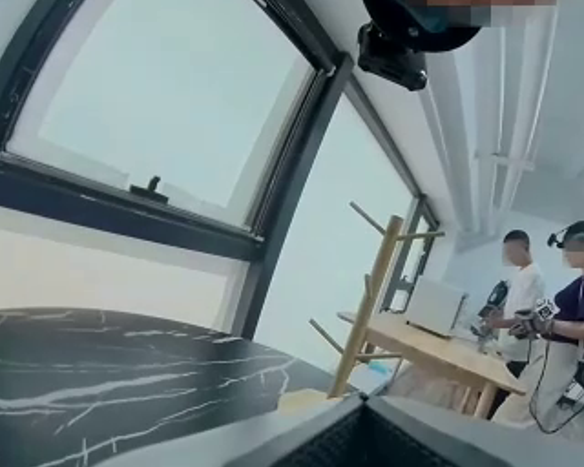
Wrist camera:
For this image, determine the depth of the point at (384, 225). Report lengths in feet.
6.7 feet
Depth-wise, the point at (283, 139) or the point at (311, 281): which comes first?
The point at (283, 139)
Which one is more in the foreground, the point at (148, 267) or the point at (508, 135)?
The point at (148, 267)
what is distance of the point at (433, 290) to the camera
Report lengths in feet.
4.2 feet
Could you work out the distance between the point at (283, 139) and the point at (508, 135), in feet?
4.8 feet
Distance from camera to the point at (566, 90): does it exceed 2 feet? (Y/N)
Y
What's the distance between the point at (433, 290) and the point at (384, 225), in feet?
2.8 feet
